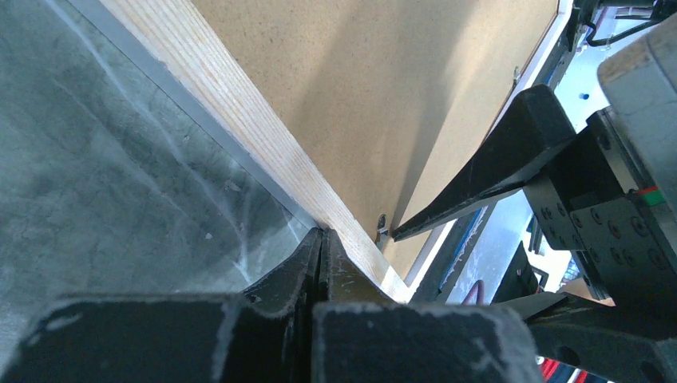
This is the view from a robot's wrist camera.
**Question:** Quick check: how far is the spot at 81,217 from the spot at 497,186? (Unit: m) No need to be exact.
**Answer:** approx. 0.15 m

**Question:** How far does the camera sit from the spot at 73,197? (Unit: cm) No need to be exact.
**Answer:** approx. 9 cm

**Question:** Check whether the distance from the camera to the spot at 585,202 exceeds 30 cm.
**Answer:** no

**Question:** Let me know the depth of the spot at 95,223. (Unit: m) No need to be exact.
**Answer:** approx. 0.10 m

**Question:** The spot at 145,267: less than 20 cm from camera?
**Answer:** yes

